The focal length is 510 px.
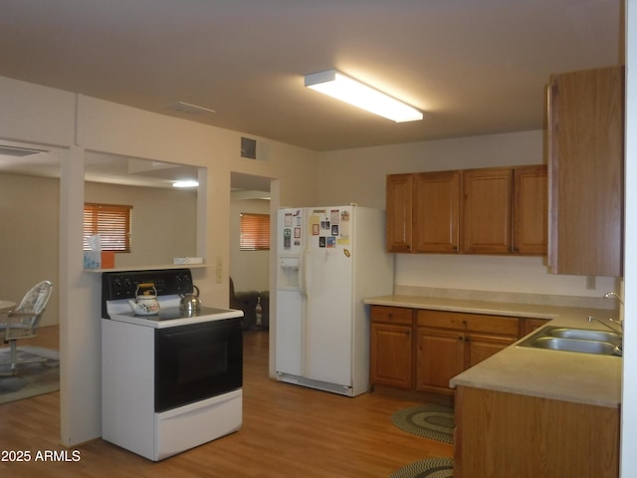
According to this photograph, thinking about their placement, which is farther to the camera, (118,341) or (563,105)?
(118,341)

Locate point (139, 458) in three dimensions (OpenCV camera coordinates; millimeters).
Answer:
(-1170, 1437, 3314)

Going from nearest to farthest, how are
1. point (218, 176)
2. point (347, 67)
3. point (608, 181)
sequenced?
point (608, 181) < point (347, 67) < point (218, 176)

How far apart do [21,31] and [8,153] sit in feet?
11.4

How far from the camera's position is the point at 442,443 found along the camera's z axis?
359 centimetres

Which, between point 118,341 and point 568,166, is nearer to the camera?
point 568,166

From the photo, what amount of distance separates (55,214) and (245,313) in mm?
3441

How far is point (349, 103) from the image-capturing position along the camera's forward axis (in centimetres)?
347

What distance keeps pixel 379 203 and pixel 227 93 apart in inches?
95.9

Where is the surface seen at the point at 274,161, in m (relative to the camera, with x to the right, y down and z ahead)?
(-0.45, -0.78, 5.14)

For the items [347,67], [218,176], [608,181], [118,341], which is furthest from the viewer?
[218,176]

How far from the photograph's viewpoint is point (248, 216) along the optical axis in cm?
921

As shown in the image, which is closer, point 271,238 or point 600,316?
point 600,316

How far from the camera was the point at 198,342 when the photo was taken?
3.50 m

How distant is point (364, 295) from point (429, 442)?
151 cm

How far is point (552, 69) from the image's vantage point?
116 inches

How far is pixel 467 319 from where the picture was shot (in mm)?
4246

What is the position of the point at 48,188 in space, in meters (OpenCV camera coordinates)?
(-4.27, -0.79, 7.99)

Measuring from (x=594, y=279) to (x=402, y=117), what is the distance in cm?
212

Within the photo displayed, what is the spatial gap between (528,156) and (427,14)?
2.78 meters

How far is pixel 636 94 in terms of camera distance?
146 centimetres

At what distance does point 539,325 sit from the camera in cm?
393

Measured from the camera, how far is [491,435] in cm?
205
